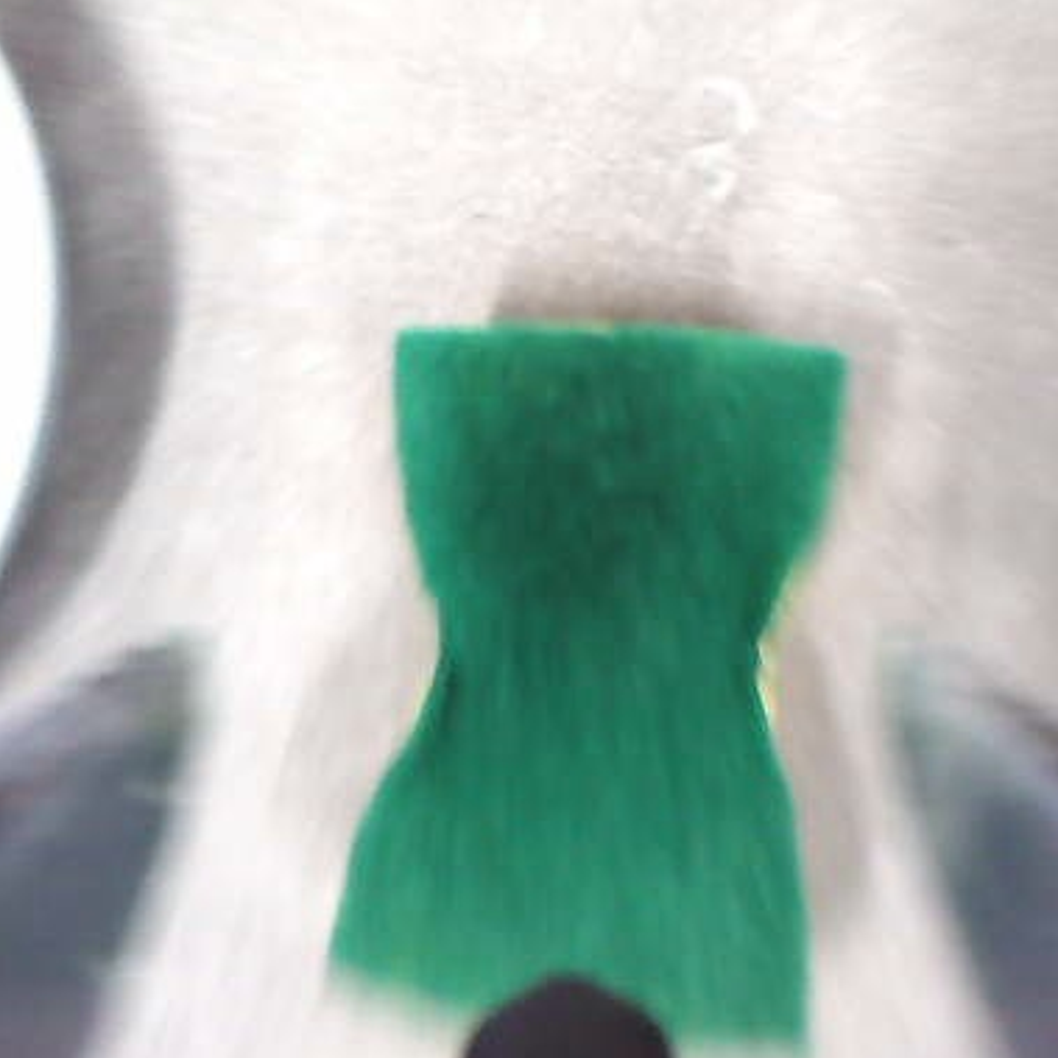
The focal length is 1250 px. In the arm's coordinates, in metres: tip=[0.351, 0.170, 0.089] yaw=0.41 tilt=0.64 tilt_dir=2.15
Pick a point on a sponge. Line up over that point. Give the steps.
Sponge: at (607, 685)
Going straight down, the gripper lands at: (580, 680)
Gap right in the image ~ 0.004 m
Gap up in the image ~ -0.001 m
Image right, in the arm's axes = (cos(yaw), sin(yaw)) = (cos(0.41), sin(0.41)) = (0.917, 0.399)
Image up, in the arm's axes = (-sin(yaw), cos(yaw)) = (-0.399, 0.917)
Move = gap right * image right + gap up * image up = 0.004 * (0.917, 0.399) + (-0.001) * (-0.399, 0.917) = (0.004, 0.001) m
Goal = tip + move = (0.351, 0.170) + (0.004, 0.001) = (0.355, 0.171) m
Distance to move = sqrt(0.004**2 + 0.001**2) = 0.004 m
Already lined up (within 0.02 m)? 0.004 < 0.02, so yes
